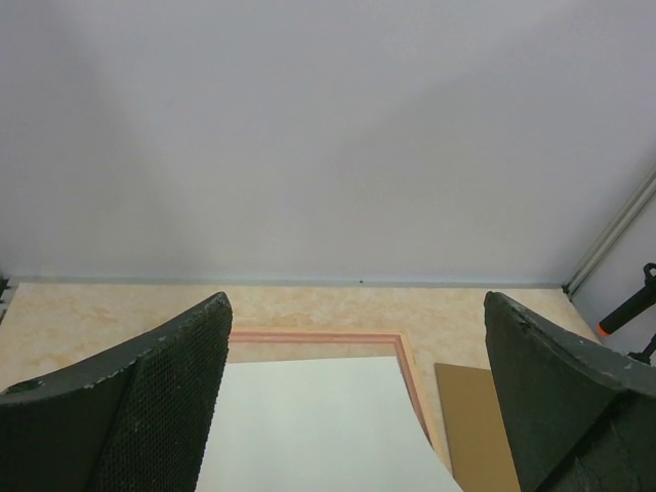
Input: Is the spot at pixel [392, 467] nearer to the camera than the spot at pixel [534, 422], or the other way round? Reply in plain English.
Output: The spot at pixel [534, 422] is the nearer one.
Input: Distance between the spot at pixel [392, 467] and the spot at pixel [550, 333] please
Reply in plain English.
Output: Close to 24.2 in.
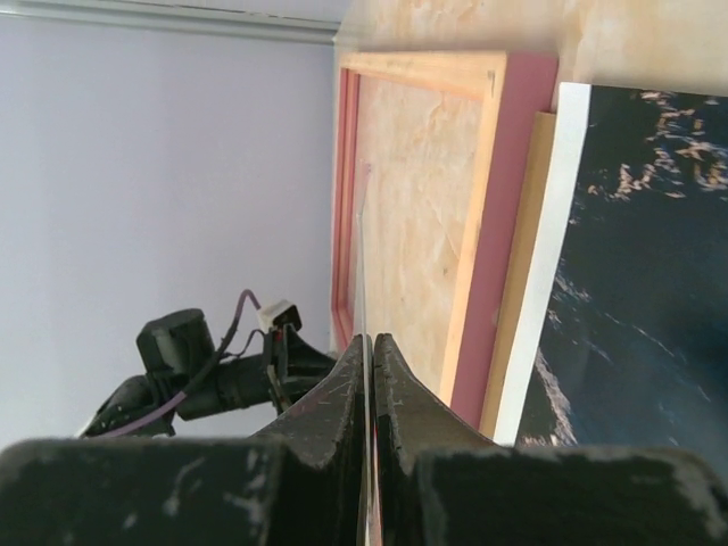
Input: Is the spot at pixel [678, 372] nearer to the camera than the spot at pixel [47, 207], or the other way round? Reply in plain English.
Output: The spot at pixel [678, 372] is the nearer one.
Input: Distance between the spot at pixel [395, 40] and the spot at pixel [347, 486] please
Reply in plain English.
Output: Close to 16.0 in.
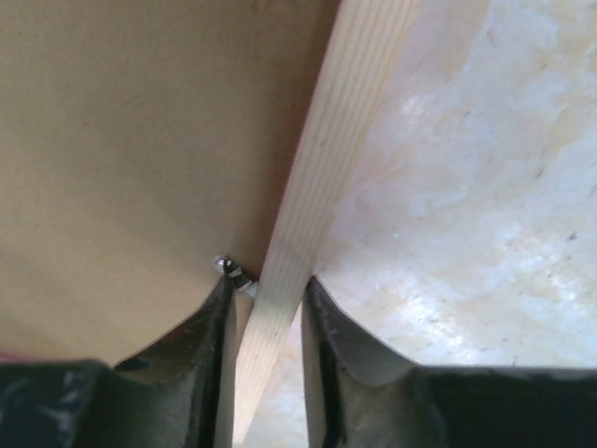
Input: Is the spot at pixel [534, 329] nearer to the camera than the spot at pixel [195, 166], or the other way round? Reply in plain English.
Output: The spot at pixel [195, 166] is the nearer one.
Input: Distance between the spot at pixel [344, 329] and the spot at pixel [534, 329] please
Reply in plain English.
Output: Close to 4.1 in.
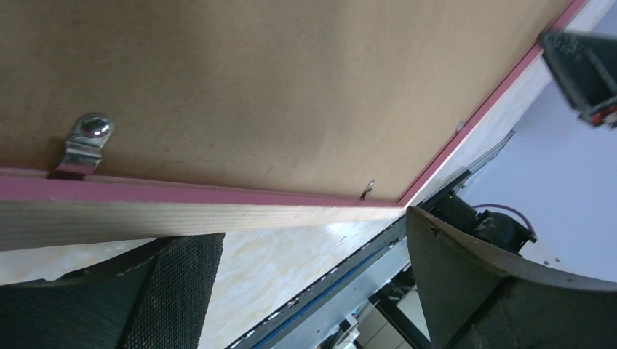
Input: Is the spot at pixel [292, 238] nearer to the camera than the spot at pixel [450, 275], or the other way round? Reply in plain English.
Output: The spot at pixel [450, 275] is the nearer one.
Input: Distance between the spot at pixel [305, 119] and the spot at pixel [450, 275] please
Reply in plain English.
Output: Close to 3.4 in.
